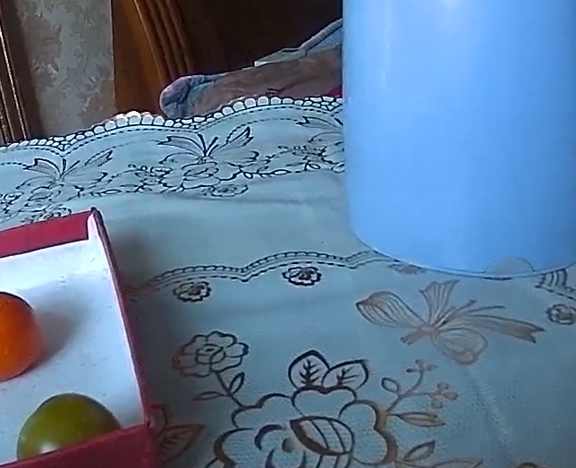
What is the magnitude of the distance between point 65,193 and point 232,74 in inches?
31.18

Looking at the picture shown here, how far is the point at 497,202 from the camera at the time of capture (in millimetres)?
311

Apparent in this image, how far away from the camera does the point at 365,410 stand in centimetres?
23.0

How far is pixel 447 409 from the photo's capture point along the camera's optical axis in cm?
22.6

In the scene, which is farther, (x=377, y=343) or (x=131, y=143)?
(x=131, y=143)

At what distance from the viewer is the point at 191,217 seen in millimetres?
406

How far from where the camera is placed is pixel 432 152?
31.5cm

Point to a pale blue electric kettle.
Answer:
(487, 53)

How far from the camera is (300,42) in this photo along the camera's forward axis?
1519mm

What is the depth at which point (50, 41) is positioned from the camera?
1.139m

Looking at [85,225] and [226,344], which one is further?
[85,225]

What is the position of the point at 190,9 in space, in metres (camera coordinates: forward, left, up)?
(1.236, 0.175, 0.439)

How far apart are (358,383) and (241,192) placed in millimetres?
224

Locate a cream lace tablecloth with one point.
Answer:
(469, 455)

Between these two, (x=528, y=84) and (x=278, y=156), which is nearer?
(x=528, y=84)

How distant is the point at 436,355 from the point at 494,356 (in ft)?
0.077

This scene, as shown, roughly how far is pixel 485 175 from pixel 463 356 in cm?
9.6

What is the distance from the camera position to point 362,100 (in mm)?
342

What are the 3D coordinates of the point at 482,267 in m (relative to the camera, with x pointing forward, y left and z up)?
(0.320, -0.096, -0.014)
